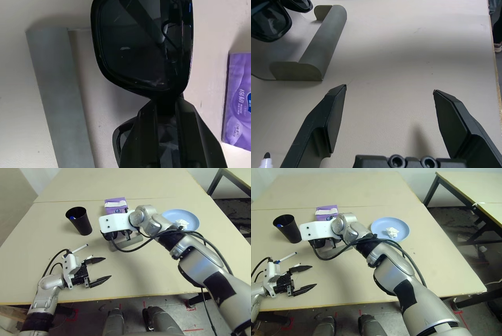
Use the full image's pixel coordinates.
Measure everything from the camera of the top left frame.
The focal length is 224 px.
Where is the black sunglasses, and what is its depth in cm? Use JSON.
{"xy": [142, 44], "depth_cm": 12.0}
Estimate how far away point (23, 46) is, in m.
0.154
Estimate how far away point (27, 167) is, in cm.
16.4
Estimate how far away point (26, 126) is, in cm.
16.1
